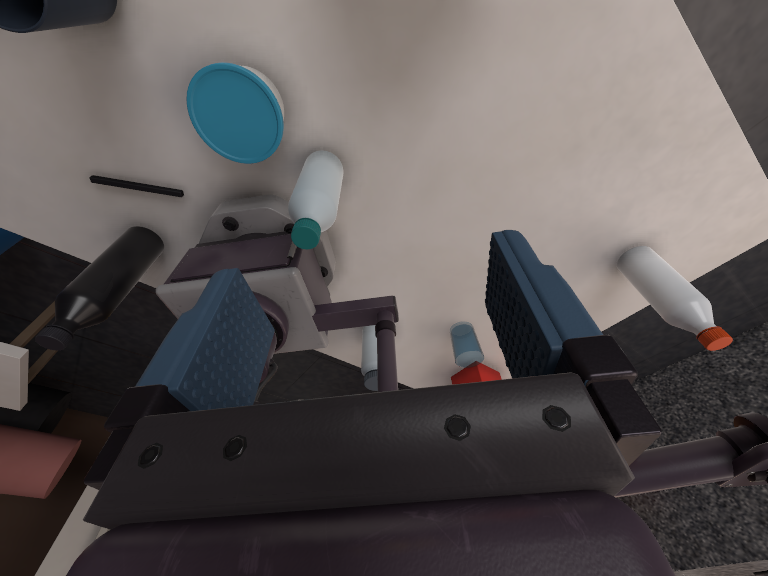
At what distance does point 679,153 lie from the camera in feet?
1.683

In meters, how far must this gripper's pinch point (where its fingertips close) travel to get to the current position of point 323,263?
0.467

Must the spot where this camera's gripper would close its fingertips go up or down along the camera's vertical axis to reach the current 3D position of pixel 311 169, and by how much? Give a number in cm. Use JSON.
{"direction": "up", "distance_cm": 16.1}

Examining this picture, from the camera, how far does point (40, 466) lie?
1.561 metres

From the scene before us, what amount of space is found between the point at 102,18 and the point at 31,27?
0.095 metres

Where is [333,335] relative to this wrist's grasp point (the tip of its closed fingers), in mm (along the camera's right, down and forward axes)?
(-119, 118, 662)

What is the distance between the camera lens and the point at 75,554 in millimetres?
1743

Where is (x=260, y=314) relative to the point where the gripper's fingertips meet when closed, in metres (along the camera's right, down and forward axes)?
(-0.046, 0.012, 0.004)

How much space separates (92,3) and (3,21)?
79mm

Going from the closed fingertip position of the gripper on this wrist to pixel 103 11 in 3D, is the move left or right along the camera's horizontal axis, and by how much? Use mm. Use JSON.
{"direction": "left", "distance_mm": 310}

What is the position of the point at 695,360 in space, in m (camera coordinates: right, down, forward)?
(2.039, 0.475, 2.092)

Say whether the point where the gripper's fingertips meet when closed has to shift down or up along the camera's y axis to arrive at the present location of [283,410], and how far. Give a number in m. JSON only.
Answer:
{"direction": "down", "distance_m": 0.026}

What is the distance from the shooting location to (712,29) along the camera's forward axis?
96.5 cm

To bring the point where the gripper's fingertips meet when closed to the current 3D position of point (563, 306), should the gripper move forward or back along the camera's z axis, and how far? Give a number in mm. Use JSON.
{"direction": "back", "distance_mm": 47}

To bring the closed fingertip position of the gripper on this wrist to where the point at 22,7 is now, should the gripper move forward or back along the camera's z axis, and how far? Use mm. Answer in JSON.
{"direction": "forward", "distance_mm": 201}

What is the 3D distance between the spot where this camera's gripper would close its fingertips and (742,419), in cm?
28.8

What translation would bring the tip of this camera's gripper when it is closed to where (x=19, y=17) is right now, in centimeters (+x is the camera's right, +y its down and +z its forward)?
(-36.1, -27.2, 19.0)

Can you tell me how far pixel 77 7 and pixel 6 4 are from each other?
0.068 m

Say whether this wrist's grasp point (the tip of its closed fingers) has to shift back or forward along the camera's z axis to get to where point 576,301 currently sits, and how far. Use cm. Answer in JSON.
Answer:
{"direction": "back", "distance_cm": 4.6}

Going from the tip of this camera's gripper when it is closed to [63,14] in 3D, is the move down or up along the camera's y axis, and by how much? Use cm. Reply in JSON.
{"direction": "up", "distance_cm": 26.7}
